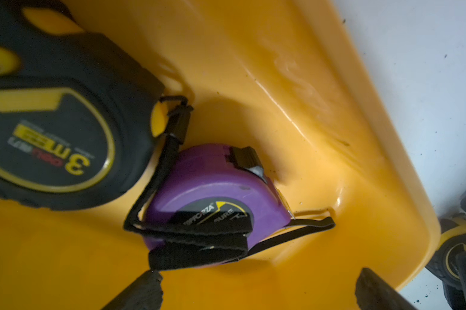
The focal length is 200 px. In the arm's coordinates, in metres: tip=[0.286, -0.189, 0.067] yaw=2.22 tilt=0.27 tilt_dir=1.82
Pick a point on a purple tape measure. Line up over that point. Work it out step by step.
Purple tape measure: at (217, 207)
Where the gripper would land: (250, 239)
Gap right in the picture: about -0.015 m
Gap up in the picture: about 0.025 m
Picture right, in the arm's axes = (cos(yaw), sin(yaw)) = (cos(2.22), sin(2.22)) = (-0.605, 0.797)
Picture up, in the arm's axes = (-sin(yaw), cos(yaw)) = (-0.797, -0.605)
Move = gap right * picture right + gap up * picture up = -0.015 * (-0.605, 0.797) + 0.025 * (-0.797, -0.605) = (-0.011, -0.027) m
Target = tip + move = (0.286, -0.189) + (-0.011, -0.027) = (0.275, -0.216) m
Length of the move = sqrt((-0.011)^2 + (-0.027)^2) = 0.029 m
Lined up before moving (within 0.02 m)? 0.029 >= 0.02, so no
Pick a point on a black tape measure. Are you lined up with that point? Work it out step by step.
Black tape measure: at (67, 97)
Where the gripper would land: (250, 239)
Gap right in the picture: about -0.053 m
Gap up in the picture: about 0.077 m
Picture right, in the arm's axes = (cos(yaw), sin(yaw)) = (cos(2.22), sin(2.22)) = (-0.605, 0.797)
Picture up, in the arm's axes = (-sin(yaw), cos(yaw)) = (-0.797, -0.605)
Move = gap right * picture right + gap up * picture up = -0.053 * (-0.605, 0.797) + 0.077 * (-0.797, -0.605) = (-0.029, -0.089) m
Target = tip + move = (0.286, -0.189) + (-0.029, -0.089) = (0.257, -0.278) m
Length of the move = sqrt((-0.029)^2 + (-0.089)^2) = 0.094 m
Lined up (within 0.02 m)? 0.094 >= 0.02, so no
